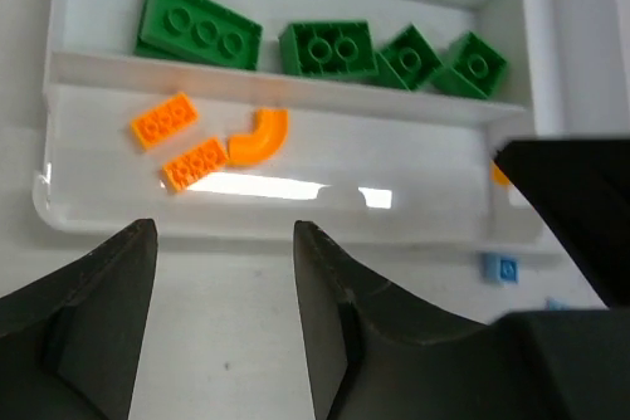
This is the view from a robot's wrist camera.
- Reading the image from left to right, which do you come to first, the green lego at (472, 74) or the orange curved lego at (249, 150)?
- the orange curved lego
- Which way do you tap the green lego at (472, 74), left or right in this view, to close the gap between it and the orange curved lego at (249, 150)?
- left
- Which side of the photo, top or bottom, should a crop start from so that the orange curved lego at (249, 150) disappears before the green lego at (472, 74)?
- bottom
